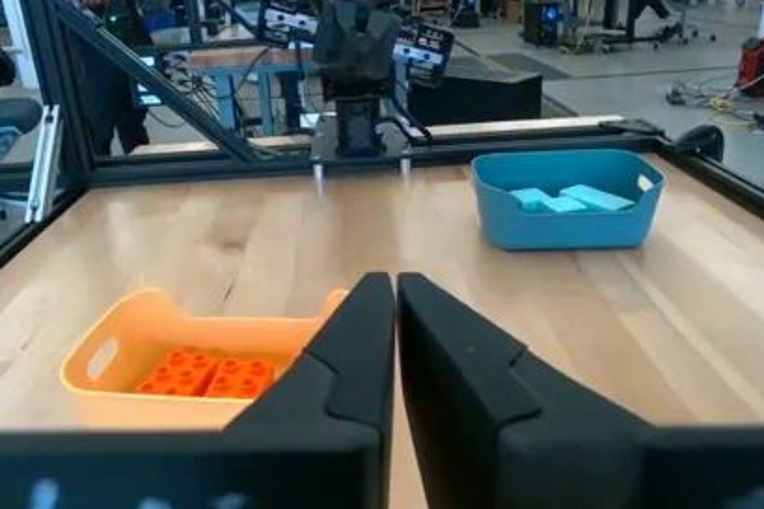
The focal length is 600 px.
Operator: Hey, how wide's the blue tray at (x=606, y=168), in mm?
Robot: 144mm
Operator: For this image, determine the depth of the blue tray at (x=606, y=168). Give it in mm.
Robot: 564mm
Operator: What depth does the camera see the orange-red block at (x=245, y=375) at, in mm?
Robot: 361mm
